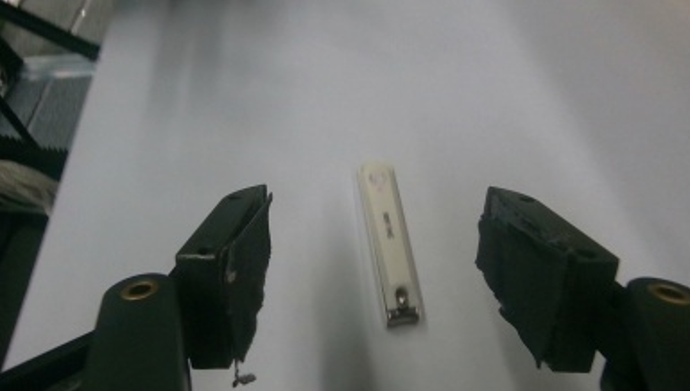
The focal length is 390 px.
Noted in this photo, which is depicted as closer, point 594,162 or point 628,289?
point 628,289

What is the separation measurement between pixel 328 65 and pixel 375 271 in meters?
0.125

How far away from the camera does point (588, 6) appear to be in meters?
0.244

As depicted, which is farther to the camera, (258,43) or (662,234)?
(258,43)

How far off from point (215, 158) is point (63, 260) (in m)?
0.076

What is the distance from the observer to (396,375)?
0.133 metres

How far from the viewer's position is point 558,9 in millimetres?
243

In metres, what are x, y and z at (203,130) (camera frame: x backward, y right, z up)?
(-0.196, -0.072, 0.033)

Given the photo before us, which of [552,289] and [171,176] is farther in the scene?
[171,176]

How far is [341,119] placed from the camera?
19.8cm

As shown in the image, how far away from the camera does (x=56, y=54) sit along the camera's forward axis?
1264 mm

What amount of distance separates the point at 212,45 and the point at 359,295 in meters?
0.176

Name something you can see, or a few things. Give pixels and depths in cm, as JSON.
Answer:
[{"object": "nail clipper", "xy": [389, 248], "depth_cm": 14.7}]

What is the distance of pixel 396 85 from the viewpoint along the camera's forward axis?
8.27 inches

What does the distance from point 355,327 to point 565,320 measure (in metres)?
0.083

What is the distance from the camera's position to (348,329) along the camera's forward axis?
142 millimetres

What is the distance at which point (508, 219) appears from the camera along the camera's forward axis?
3.54 inches

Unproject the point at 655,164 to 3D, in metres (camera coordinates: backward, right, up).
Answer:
(-0.178, 0.140, 0.014)
